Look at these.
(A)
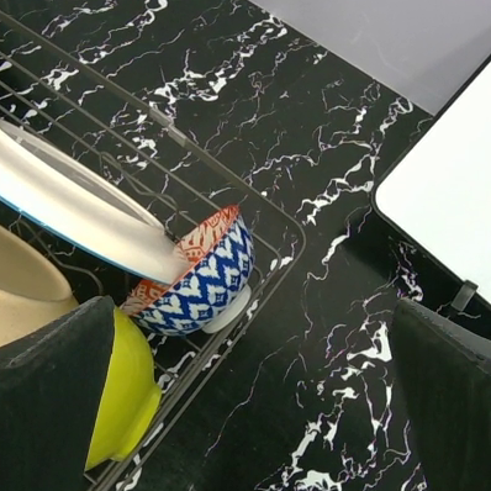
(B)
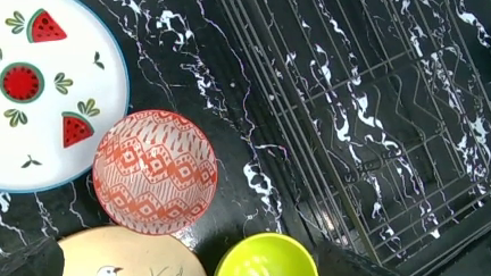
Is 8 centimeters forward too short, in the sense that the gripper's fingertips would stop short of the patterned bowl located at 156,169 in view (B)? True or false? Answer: True.
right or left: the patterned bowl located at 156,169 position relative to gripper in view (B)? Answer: left
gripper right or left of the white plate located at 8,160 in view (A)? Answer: right
